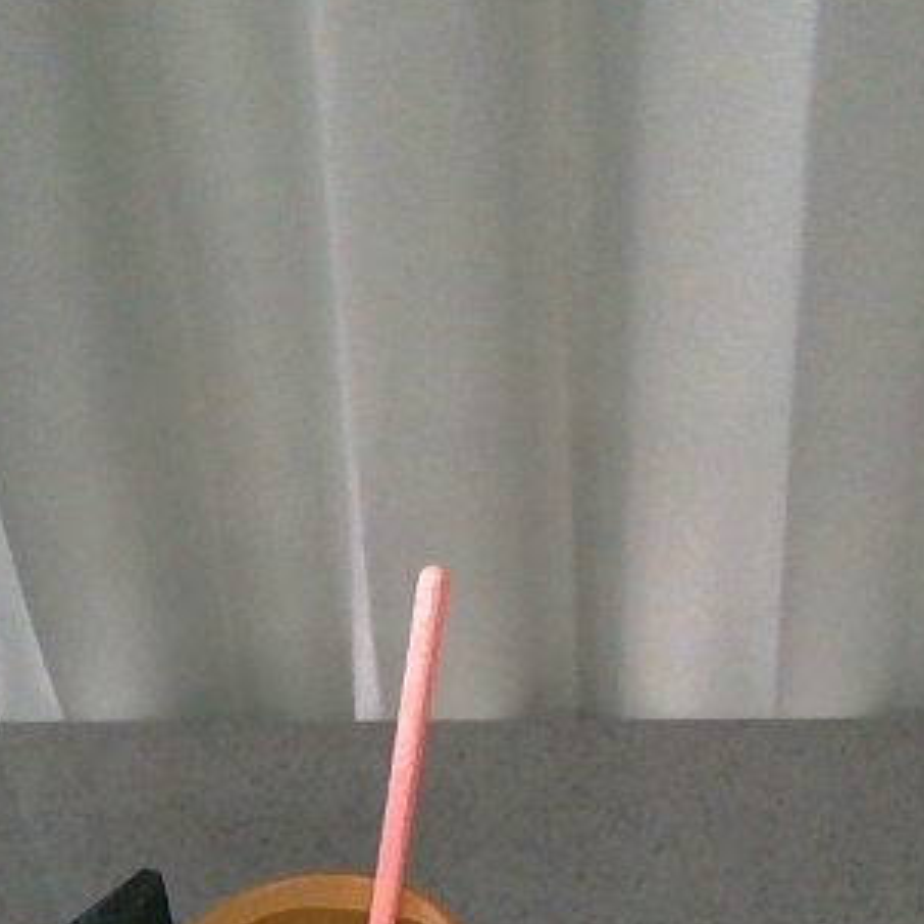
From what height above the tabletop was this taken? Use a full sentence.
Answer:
The lens's height over the tabletop is 36.0 cm.
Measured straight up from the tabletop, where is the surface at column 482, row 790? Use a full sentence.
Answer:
The surface at column 482, row 790 is 0.0 cm above the tabletop.
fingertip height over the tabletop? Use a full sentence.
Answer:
To bring its tips level with the tabletop, the hand must descend 29.1 cm.
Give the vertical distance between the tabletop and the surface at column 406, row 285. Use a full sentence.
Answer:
Relative to the tabletop, the height of the surface at column 406, row 285 is 23.2 cm.
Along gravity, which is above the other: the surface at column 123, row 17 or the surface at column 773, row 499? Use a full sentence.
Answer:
Of the surface at column 123, row 17 and the surface at column 773, row 499, the surface at column 123, row 17 is higher.
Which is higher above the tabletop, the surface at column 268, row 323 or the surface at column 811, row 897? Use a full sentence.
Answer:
Of the surface at column 268, row 323 and the surface at column 811, row 897, the surface at column 268, row 323 is higher.
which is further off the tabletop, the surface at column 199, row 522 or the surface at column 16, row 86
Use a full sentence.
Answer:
The one that's higher is the surface at column 16, row 86.
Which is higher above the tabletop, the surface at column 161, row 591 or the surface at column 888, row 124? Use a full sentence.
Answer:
The one that's higher is the surface at column 888, row 124.
